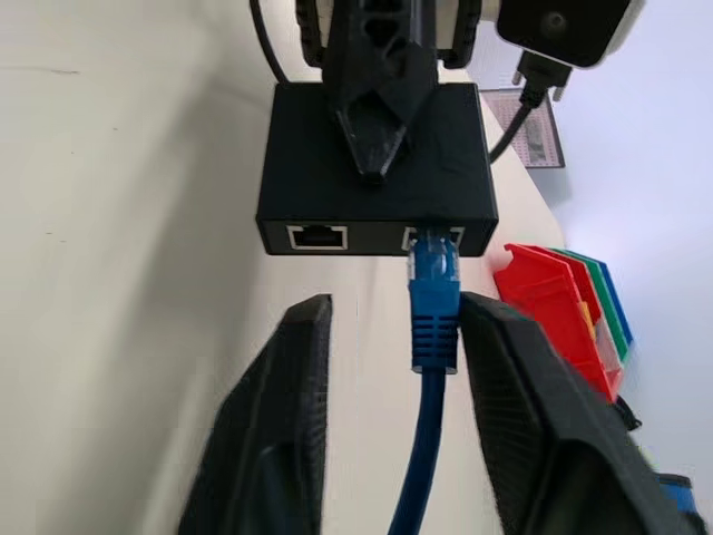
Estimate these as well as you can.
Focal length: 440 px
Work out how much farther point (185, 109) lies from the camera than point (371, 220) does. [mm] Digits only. 89
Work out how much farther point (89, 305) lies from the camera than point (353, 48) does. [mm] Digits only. 24
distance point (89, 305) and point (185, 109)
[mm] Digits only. 100
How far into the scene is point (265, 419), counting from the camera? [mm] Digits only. 63
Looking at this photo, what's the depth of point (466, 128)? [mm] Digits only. 111
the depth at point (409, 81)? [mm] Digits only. 107
